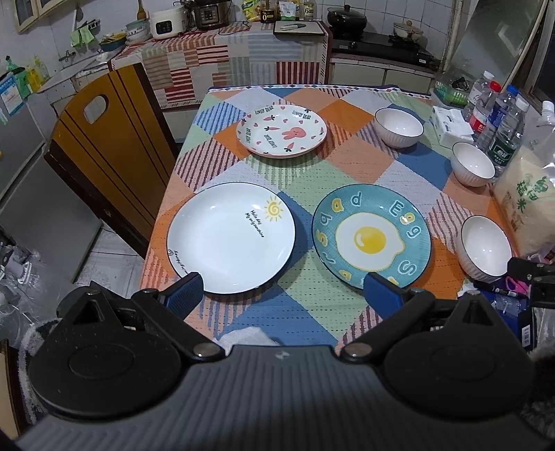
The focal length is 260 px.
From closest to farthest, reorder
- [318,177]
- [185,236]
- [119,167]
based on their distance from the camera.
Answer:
[185,236] → [318,177] → [119,167]

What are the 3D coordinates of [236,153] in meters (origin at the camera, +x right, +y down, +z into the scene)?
(-0.098, -0.131, 0.552)

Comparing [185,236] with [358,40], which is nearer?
[185,236]

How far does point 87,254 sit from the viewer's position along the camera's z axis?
1.232 metres

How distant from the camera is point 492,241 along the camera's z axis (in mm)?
353

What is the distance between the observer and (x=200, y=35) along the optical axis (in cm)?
122.5

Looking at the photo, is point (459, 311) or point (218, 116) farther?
point (218, 116)

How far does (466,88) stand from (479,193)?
1.406 ft

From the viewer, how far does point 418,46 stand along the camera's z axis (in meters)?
1.289

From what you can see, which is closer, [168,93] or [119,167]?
[119,167]

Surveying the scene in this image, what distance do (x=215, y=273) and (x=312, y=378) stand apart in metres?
0.345

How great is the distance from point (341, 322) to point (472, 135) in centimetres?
58.8

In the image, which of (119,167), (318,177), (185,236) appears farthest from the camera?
(119,167)

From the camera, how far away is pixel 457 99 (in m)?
0.578

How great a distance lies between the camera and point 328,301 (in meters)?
0.349

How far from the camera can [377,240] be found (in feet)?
1.322

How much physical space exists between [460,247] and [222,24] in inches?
68.10

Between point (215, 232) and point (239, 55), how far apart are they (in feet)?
4.163

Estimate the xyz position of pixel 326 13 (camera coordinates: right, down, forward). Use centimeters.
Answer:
(31.1, -136.7, 136.2)

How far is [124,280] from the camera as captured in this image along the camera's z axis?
45.31 inches

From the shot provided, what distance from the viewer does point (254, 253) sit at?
39.7 cm

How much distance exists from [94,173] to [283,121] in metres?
0.473

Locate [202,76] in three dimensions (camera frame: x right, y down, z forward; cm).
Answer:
(-47.8, -82.9, 136.0)
